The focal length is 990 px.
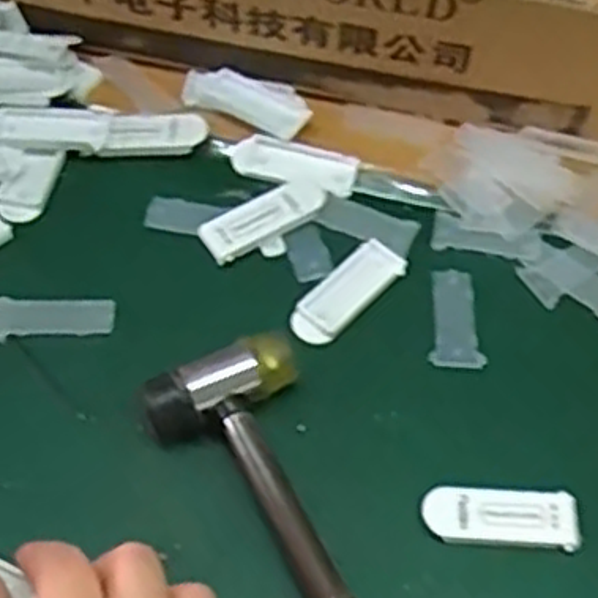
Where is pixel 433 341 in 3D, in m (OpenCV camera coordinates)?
(0.056, 0.018, 0.413)

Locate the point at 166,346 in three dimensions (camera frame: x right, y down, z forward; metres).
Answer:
(-0.054, 0.019, 0.409)

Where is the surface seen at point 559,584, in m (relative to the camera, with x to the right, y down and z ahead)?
(0.095, 0.104, 0.357)

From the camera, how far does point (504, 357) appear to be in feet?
1.356

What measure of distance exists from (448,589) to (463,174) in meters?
0.190

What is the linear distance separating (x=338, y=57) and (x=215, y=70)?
64 mm

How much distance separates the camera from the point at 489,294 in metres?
0.430

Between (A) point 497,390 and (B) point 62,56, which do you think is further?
(B) point 62,56

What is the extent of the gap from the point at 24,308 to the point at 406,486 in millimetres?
171

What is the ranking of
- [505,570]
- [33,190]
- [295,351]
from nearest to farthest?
[505,570] < [295,351] < [33,190]

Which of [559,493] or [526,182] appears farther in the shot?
[526,182]

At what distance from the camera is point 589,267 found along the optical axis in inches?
17.28

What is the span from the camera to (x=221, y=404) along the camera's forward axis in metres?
0.378

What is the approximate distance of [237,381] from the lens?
380 mm

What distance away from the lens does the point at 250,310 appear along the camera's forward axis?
0.419m

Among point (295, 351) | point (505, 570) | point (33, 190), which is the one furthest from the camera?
point (33, 190)

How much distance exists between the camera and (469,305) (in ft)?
1.398

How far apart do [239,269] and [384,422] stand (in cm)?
9.5

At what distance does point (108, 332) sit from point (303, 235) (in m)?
0.095

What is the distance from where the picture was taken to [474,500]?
37.1 cm

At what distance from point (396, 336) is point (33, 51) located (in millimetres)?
217

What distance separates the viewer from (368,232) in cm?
45.0
